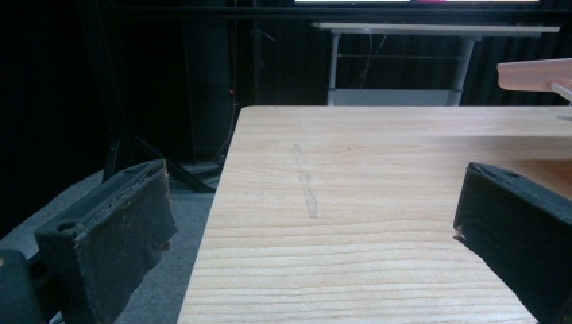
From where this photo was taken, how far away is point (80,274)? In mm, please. 58 mm
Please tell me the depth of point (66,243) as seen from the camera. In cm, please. 5.6 cm
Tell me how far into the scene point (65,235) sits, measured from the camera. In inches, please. 2.2 in
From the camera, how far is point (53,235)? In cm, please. 5.6 cm
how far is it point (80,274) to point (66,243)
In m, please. 0.007 m
